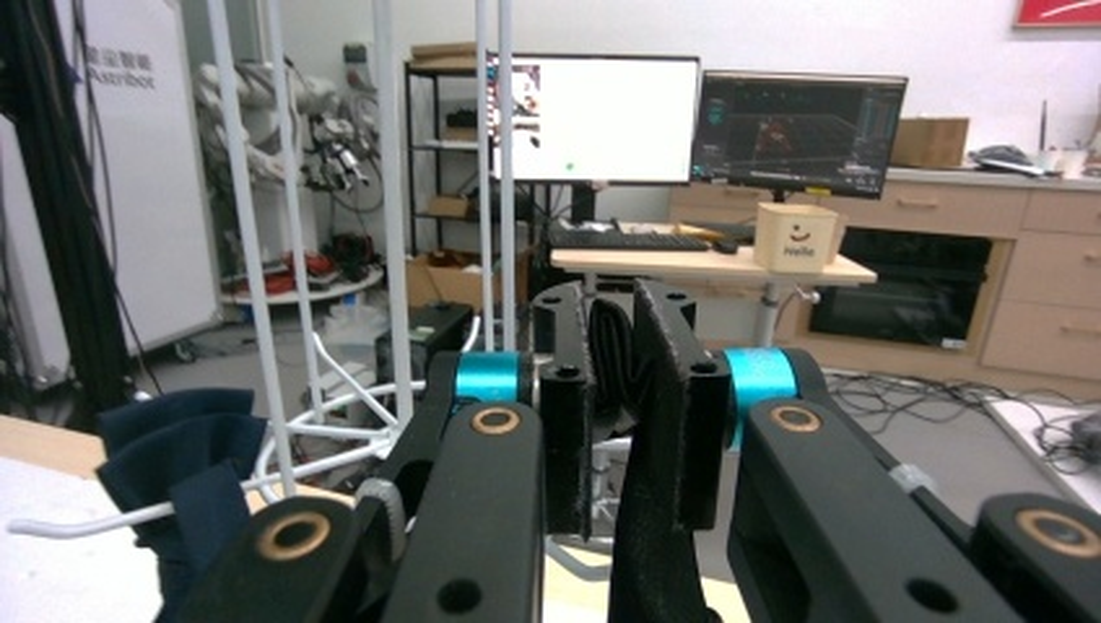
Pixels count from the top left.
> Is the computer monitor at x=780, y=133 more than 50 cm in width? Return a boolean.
False
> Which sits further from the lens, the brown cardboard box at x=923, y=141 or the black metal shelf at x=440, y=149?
The black metal shelf.
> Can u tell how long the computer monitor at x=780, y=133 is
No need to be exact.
About 52 cm.
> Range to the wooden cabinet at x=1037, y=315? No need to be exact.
About 213 cm.
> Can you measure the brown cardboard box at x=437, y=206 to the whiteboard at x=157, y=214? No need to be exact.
About 140 cm.
